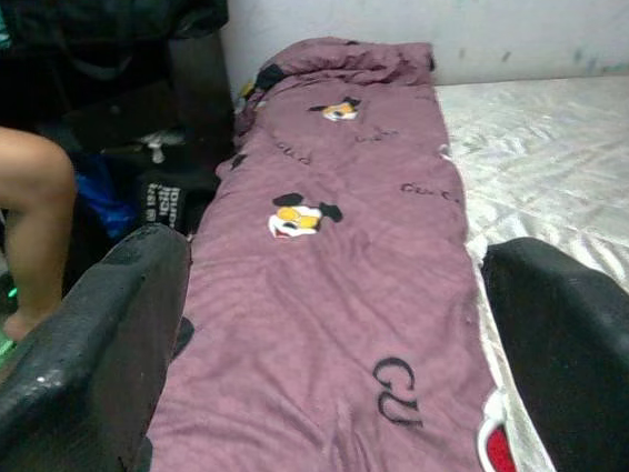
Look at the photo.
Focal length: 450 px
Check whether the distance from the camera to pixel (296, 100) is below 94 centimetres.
No
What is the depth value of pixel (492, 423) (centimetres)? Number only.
42.1
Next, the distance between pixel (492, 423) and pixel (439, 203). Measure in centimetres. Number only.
39.3
